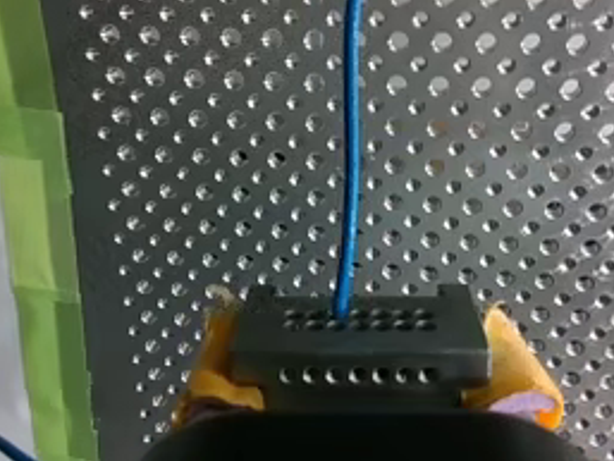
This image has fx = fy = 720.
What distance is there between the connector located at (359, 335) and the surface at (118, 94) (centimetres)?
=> around 27.7cm
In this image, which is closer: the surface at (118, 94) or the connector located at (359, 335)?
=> the connector located at (359, 335)
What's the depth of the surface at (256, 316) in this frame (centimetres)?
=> around 13.7cm
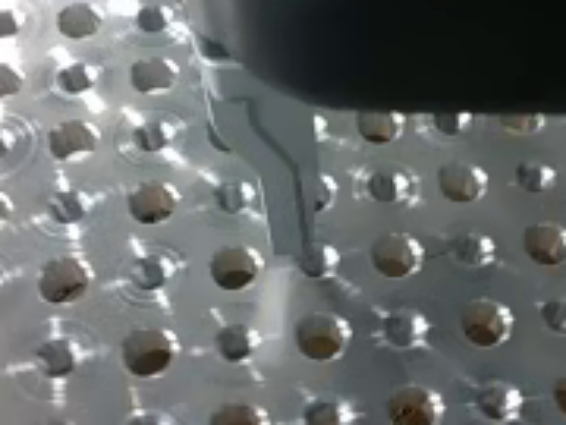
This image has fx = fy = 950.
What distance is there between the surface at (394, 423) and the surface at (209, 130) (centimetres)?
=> around 6.6cm
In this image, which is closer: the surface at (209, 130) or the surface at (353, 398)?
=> the surface at (353, 398)
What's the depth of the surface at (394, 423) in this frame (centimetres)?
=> around 15.7cm
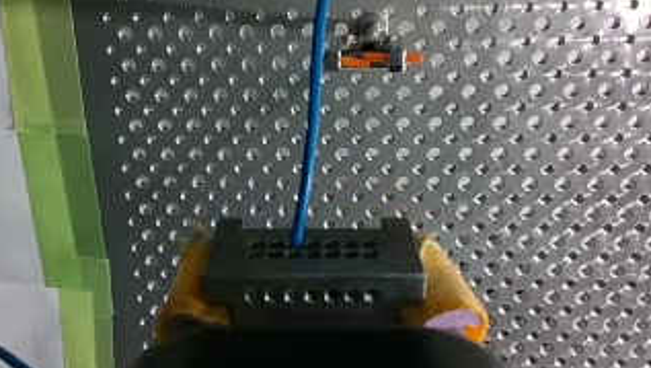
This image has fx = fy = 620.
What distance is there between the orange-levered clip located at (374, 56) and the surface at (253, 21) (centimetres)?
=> around 17.6cm
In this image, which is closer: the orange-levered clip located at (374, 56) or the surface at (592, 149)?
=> the orange-levered clip located at (374, 56)
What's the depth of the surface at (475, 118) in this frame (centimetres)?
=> around 39.5cm
